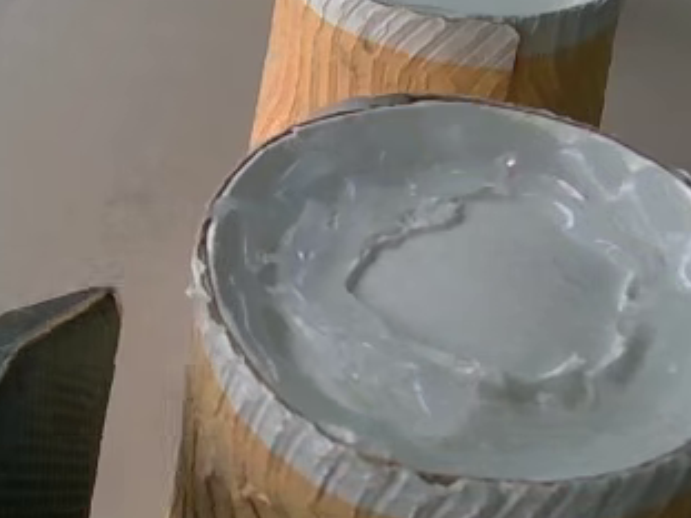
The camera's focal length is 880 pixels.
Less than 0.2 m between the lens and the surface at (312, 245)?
Yes
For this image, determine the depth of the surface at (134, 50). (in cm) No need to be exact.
26 cm
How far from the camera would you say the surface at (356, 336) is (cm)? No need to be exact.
8 cm
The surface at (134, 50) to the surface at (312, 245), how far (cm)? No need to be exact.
20 cm
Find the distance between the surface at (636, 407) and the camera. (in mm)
72 mm
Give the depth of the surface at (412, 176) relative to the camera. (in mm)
94 mm
